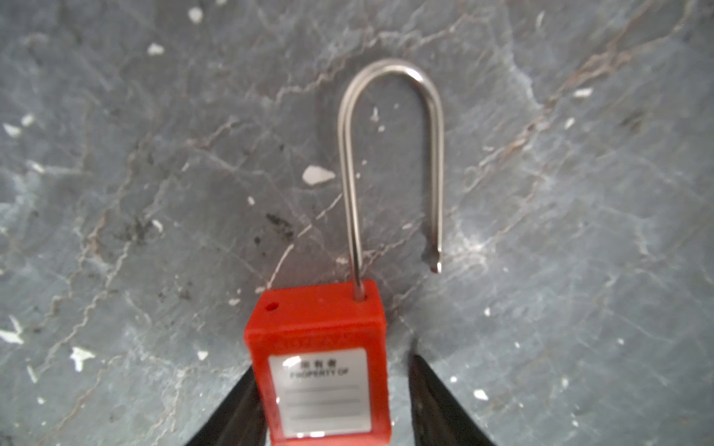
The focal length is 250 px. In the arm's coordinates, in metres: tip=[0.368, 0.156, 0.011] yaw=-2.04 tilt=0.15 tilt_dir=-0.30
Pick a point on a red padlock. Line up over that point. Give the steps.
Red padlock: at (321, 370)
Spot straight below the gripper: (338, 366)
Offset right in the image: about -0.004 m
Offset up in the image: about 0.019 m
Image right, in the arm's axes = (cos(yaw), sin(yaw)) = (cos(-2.04), sin(-2.04)) = (-0.452, -0.892)
Image up, in the arm's axes = (-sin(yaw), cos(yaw)) = (0.892, -0.452)
Move = offset right * image right + offset up * image up = -0.004 * (-0.452, -0.892) + 0.019 * (0.892, -0.452) = (0.019, -0.005) m
Target = tip + move = (0.368, 0.156) + (0.019, -0.005) = (0.387, 0.151) m
Distance to move = sqrt(0.019^2 + (-0.005)^2) = 0.01965 m
Lined up before moving (within 0.02 m)? 0.01965 < 0.02, so yes
